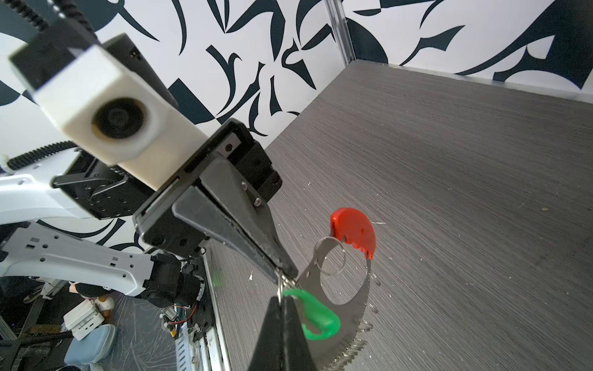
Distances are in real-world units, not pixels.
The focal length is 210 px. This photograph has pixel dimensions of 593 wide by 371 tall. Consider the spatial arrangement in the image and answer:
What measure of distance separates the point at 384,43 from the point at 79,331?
1165mm

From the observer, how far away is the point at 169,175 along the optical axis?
14.5 cm

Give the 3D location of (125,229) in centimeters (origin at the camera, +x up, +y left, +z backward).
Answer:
(-12.8, 52.4, -68.8)

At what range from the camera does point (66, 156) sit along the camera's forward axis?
0.717 feet

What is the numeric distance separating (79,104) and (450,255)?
410 millimetres

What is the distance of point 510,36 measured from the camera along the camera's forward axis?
363 mm

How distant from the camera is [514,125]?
1.131ft

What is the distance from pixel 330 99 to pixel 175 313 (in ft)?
2.238

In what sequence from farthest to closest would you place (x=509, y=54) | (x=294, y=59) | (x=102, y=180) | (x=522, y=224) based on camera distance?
1. (x=294, y=59)
2. (x=509, y=54)
3. (x=522, y=224)
4. (x=102, y=180)

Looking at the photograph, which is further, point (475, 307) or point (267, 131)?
point (267, 131)

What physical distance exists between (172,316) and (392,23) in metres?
0.850

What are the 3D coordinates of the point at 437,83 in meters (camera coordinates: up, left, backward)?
(0.221, -0.349, -0.467)

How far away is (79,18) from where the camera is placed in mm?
85

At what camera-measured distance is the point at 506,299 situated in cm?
25.4

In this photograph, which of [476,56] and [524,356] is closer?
[524,356]

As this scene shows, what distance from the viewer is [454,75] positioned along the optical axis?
1.532 feet

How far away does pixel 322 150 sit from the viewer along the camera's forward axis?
1.806ft
